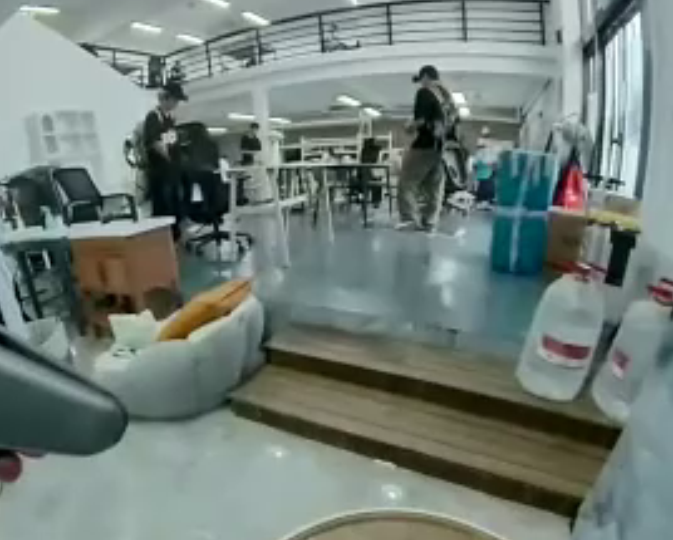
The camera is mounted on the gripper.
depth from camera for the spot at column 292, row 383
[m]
approximately 1.68 m

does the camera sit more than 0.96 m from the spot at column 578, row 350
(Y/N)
Y

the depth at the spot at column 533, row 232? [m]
approximately 2.91 m

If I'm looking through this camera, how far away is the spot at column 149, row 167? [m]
approximately 3.36 m

